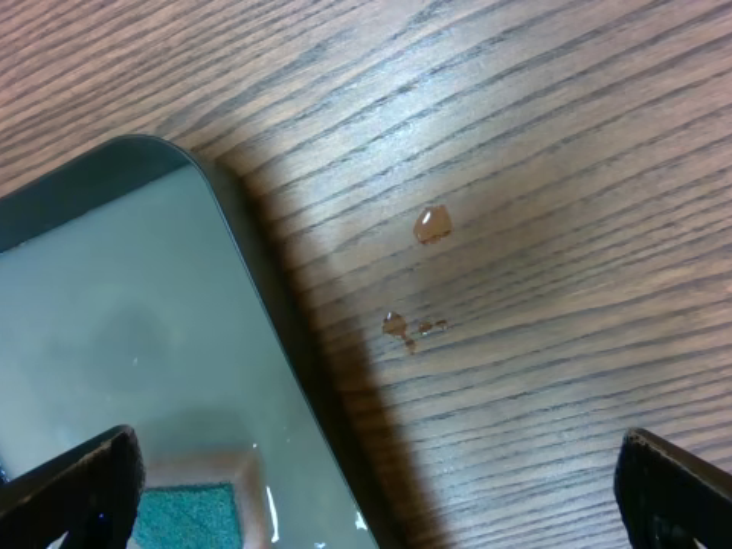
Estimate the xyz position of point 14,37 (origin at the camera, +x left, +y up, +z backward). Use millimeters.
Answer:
(136, 92, -193)

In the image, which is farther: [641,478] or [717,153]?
[717,153]

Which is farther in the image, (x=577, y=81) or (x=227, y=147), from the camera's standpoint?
(x=227, y=147)

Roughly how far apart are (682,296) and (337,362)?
0.430ft

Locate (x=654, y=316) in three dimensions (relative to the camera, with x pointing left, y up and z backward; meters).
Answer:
(-0.106, -0.015, -0.177)

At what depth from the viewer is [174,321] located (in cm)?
20.7

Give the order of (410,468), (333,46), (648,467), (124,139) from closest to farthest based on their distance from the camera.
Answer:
(648,467), (124,139), (333,46), (410,468)

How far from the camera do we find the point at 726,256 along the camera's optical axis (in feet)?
0.554

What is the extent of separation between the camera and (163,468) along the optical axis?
0.224 meters

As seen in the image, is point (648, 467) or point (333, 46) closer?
point (648, 467)

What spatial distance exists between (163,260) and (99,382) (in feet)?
0.220

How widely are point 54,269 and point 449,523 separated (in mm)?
199

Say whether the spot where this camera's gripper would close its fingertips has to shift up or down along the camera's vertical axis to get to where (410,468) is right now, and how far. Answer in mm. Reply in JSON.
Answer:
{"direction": "down", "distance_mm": 47}

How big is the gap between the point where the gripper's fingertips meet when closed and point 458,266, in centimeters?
10.3

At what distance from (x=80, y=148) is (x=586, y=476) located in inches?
9.53

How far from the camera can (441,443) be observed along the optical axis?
20.2 centimetres

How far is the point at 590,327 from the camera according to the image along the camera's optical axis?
18.2cm

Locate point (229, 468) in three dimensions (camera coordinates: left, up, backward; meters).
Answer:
(0.057, -0.082, -0.209)

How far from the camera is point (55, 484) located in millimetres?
72

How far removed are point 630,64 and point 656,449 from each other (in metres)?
0.133

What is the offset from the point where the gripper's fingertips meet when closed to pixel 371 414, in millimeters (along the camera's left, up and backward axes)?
(0, -23, -109)

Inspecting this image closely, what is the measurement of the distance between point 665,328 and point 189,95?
19.7 centimetres

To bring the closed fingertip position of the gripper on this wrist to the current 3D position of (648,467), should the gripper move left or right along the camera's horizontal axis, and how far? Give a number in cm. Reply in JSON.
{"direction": "right", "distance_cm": 4.6}

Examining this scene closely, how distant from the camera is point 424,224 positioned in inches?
7.22

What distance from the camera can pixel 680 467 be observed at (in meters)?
0.075

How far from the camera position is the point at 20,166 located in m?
0.205

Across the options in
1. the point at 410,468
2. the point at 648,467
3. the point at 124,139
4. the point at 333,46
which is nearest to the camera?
the point at 648,467
